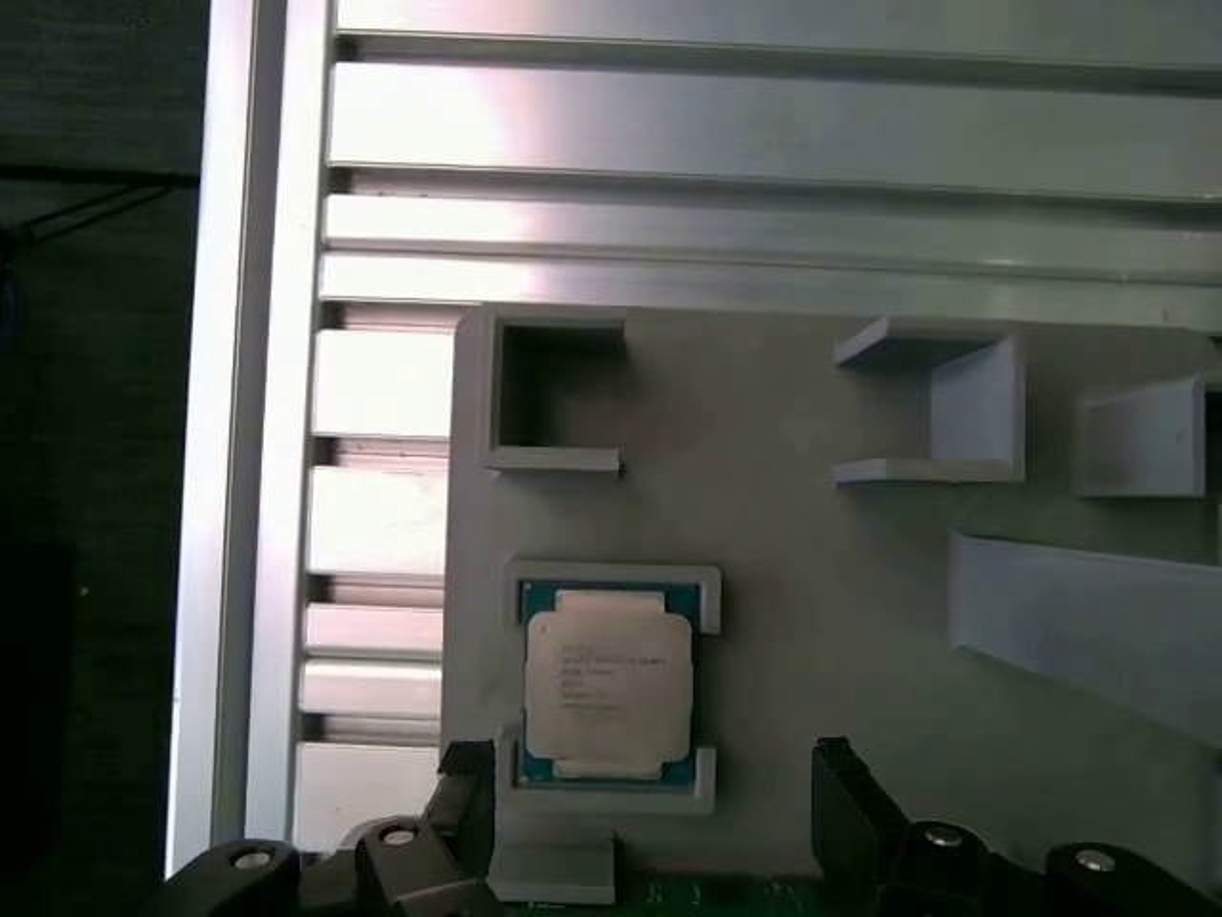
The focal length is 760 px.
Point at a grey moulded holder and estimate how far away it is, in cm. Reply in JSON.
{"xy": [969, 362], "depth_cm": 19.2}
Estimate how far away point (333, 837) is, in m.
0.216
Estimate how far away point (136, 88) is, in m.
1.093
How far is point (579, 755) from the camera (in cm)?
19.7
